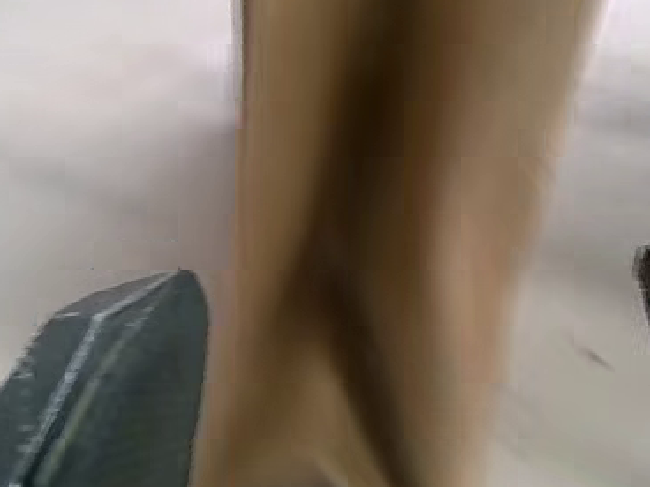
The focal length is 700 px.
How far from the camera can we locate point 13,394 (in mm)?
66

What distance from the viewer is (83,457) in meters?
0.061

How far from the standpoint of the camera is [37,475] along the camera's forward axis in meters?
0.058

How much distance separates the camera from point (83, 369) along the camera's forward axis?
0.219 feet
